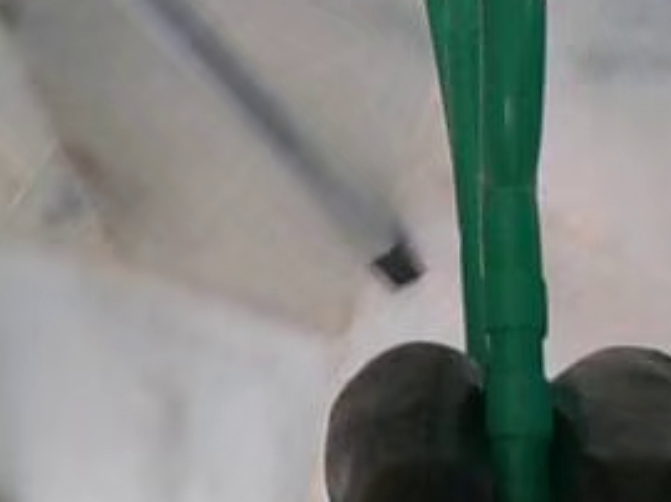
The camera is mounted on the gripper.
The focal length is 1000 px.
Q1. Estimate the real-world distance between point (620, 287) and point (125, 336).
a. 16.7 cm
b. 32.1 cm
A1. b

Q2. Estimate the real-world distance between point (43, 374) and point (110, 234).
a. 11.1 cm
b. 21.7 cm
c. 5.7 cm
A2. a

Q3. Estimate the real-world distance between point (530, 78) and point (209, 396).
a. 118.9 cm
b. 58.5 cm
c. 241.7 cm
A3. b

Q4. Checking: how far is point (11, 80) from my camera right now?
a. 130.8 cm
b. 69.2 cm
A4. b

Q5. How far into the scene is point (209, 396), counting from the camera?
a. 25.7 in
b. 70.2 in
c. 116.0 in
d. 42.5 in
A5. a

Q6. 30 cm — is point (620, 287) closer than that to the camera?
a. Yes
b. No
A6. b

